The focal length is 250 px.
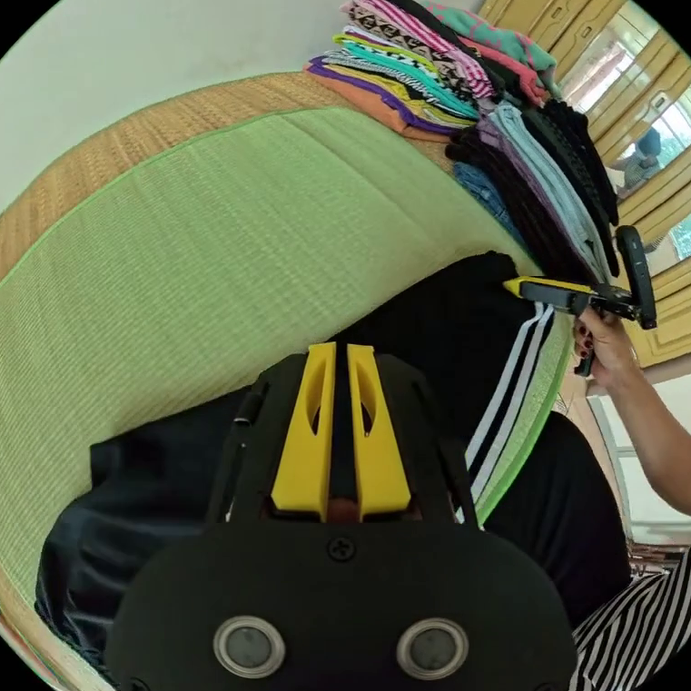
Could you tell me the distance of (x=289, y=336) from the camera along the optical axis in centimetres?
34.0

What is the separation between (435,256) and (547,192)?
367mm

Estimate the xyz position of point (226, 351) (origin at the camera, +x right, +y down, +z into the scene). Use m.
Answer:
(-0.157, 0.007, 0.315)

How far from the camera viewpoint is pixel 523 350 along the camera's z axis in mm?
404

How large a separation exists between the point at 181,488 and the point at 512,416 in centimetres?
49.9

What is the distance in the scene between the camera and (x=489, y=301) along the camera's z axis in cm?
41.1

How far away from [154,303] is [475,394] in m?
0.498

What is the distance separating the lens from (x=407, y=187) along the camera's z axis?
0.495 meters

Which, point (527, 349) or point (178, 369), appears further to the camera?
point (527, 349)

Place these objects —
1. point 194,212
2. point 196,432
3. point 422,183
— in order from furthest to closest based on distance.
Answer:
point 422,183 → point 194,212 → point 196,432

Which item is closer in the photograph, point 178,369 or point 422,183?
point 178,369

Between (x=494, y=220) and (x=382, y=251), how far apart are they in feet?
1.252

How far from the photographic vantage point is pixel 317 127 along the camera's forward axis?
49.9 cm

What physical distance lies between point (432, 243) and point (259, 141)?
17.33 inches

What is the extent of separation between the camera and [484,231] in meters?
0.518

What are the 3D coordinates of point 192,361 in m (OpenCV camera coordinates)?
(-0.201, 0.020, 0.300)

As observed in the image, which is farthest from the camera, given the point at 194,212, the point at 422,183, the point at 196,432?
the point at 422,183

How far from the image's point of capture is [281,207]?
401 millimetres

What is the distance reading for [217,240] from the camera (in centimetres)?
35.5

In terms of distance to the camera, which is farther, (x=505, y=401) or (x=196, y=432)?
(x=505, y=401)

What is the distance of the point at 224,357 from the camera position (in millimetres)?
313

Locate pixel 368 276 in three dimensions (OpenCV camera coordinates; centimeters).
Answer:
(3.6, -11.0, 39.8)
